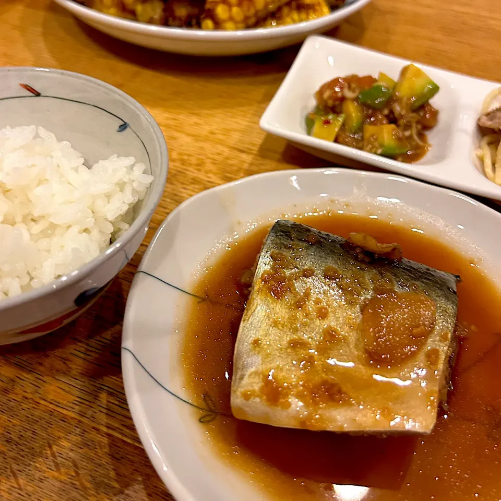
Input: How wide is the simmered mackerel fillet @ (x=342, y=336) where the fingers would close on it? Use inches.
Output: 3.1 in.
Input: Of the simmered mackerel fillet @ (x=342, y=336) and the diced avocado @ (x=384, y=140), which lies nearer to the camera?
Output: The simmered mackerel fillet.
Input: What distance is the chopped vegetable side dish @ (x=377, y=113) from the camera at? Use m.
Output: 0.335 m.
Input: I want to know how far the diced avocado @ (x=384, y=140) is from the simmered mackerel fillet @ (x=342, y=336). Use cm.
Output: 11.6 cm.
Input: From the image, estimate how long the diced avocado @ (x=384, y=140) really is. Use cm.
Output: 2.2 cm.
